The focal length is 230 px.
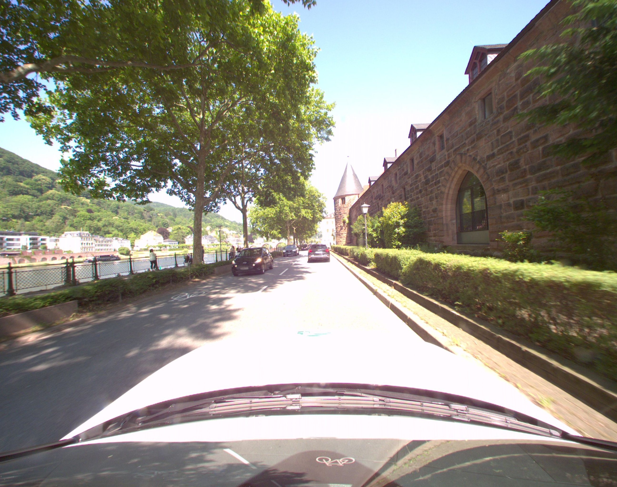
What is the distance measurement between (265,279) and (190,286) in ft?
10.5

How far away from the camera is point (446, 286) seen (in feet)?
14.1

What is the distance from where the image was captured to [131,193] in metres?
19.3

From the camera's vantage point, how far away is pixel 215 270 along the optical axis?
44.5 ft

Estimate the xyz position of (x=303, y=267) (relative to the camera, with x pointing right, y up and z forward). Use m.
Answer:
(-0.58, -1.62, 14.87)

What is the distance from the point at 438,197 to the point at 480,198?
2.37 meters

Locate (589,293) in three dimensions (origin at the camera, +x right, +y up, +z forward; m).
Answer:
(2.44, -0.45, 2.03)

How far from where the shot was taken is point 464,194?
14667 millimetres

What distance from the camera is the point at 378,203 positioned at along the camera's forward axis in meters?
29.4

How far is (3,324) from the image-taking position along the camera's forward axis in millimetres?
4419

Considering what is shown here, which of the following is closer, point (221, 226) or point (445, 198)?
point (445, 198)

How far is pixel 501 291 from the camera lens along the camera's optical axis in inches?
118

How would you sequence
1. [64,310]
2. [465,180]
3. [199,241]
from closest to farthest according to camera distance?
[64,310]
[465,180]
[199,241]

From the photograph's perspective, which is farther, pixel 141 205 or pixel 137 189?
pixel 141 205

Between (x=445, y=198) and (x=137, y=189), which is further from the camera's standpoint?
(x=137, y=189)

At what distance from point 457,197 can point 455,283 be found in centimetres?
1261

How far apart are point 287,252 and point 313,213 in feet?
74.8

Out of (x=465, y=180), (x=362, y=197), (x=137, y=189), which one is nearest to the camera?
(x=465, y=180)

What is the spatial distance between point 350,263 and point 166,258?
15398 millimetres

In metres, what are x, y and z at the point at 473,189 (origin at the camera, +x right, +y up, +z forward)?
(8.95, 2.88, 12.87)

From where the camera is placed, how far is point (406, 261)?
6.38m

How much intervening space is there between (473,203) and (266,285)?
14.0 meters

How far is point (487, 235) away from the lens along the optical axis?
471 inches
